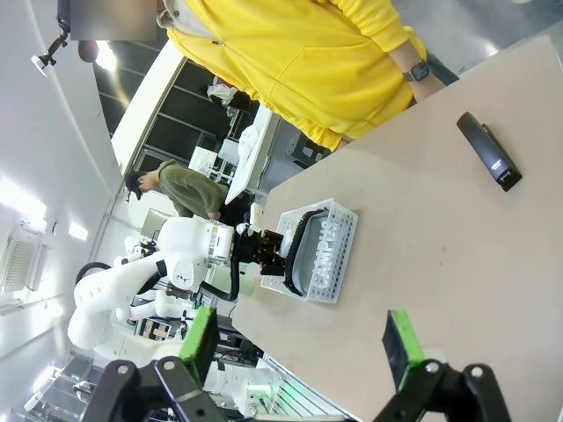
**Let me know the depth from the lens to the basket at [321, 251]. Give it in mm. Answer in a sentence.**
The basket at [321, 251] is at a depth of 634 mm.

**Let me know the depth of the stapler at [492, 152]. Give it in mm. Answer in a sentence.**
The stapler at [492, 152] is at a depth of 337 mm.

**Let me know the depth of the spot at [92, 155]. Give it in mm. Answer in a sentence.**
The spot at [92, 155] is at a depth of 3581 mm.

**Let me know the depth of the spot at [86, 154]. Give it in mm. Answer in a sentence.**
The spot at [86, 154] is at a depth of 3365 mm.

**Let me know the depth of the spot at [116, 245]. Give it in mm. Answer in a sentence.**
The spot at [116, 245] is at a depth of 4858 mm.

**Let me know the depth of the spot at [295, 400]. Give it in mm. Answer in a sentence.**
The spot at [295, 400] is at a depth of 861 mm.

